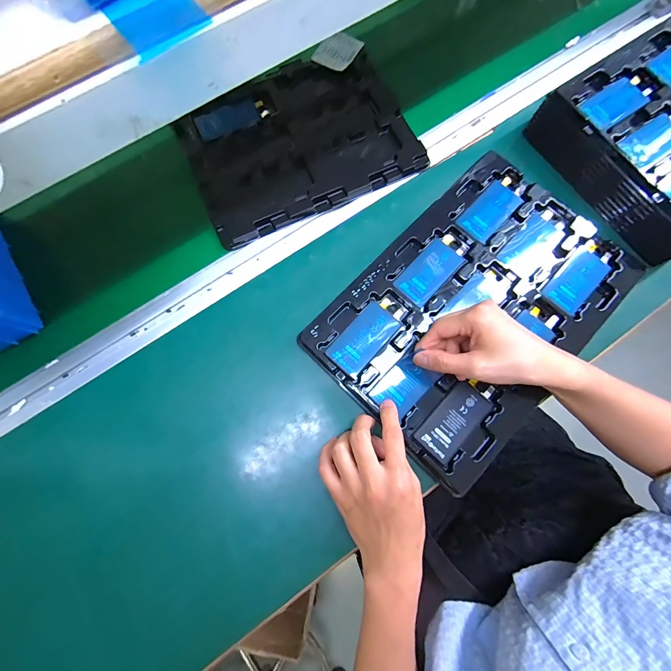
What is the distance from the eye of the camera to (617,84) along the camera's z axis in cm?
37.9

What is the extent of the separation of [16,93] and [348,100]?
367 mm

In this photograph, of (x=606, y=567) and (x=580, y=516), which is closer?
(x=606, y=567)

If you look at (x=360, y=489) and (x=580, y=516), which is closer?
(x=360, y=489)

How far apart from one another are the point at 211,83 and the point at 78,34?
70mm

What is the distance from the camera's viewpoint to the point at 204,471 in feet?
2.29

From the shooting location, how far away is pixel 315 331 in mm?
350

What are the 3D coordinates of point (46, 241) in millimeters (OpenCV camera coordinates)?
(-358, -116, 405)

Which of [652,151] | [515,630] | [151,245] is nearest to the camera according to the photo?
[515,630]

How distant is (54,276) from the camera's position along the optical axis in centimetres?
42.0

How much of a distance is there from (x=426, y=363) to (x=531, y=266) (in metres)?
0.17

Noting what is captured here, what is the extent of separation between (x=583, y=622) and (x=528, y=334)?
0.22 metres

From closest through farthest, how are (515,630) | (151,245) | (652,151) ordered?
(515,630)
(652,151)
(151,245)

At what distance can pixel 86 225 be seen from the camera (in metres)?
0.42

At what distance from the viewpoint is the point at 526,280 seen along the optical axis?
368 mm

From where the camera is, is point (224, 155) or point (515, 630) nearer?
point (515, 630)

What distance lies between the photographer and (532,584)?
0.32 metres

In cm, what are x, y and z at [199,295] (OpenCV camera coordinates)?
(-16.1, -4.7, 38.7)

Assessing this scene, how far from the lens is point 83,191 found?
0.41 m

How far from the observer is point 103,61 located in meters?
0.17

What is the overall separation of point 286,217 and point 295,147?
0.10m

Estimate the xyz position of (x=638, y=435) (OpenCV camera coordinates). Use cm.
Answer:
(28.5, 9.4, 30.8)

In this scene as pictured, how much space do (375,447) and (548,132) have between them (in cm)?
42.8
